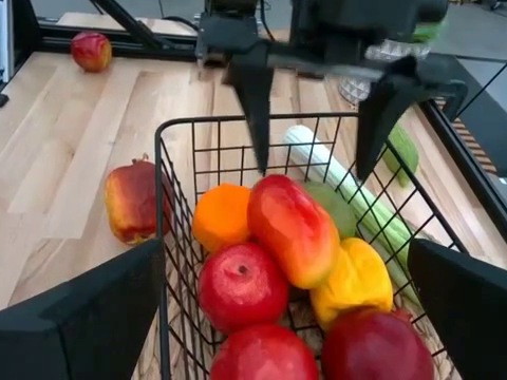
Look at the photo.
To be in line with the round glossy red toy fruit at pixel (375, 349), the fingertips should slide 7 centimeters right.
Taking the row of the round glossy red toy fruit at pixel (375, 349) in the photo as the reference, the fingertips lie above it.
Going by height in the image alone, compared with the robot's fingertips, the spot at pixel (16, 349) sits lower.
